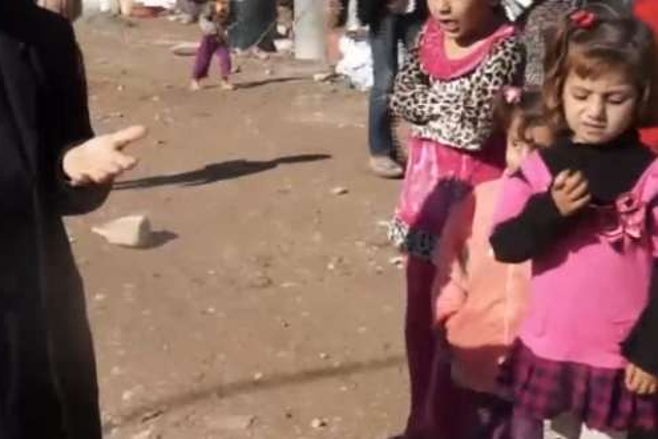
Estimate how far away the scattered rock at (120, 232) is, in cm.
692.6
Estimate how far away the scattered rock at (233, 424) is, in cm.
471.9
